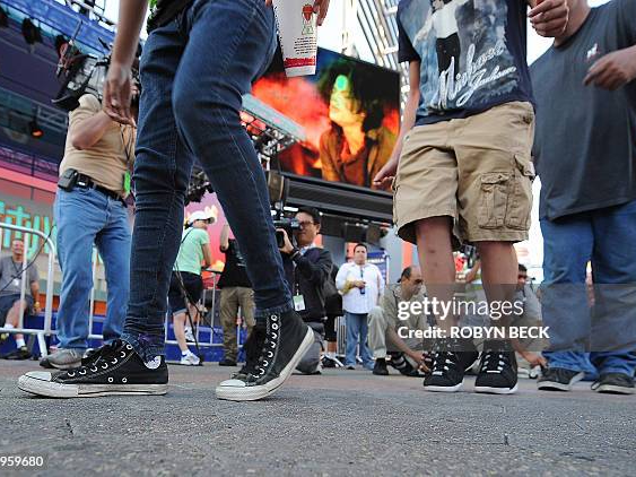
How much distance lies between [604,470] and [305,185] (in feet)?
34.9

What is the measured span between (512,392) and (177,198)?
1178mm

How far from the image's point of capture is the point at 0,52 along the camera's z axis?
7.07 m

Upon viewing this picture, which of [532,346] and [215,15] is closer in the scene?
[215,15]

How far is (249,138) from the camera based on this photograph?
1337mm

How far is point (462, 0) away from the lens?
6.69 feet

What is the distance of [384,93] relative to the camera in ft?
42.9

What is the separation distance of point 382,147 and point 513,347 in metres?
11.3

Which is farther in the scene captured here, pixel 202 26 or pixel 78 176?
pixel 78 176

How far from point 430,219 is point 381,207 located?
990cm

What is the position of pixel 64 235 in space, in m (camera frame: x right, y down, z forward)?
(-1.07, -0.01, 2.52)

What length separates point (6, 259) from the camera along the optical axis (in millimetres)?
4759

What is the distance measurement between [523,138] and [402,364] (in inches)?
138

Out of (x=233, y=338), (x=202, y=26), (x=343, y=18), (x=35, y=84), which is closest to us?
(x=202, y=26)

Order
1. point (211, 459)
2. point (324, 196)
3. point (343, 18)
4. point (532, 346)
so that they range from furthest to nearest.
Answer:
point (343, 18) → point (324, 196) → point (532, 346) → point (211, 459)

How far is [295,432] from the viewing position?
0.78 meters

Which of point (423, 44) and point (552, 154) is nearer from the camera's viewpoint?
point (423, 44)

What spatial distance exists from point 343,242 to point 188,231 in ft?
26.4

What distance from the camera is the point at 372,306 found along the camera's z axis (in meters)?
6.72

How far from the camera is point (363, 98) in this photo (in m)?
12.8

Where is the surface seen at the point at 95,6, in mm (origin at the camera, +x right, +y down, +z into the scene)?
(-2528, -2638, 6771)

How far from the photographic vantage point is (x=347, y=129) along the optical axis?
12520 millimetres

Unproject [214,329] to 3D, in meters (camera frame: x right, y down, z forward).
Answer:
(-1.18, 1.03, 6.73)
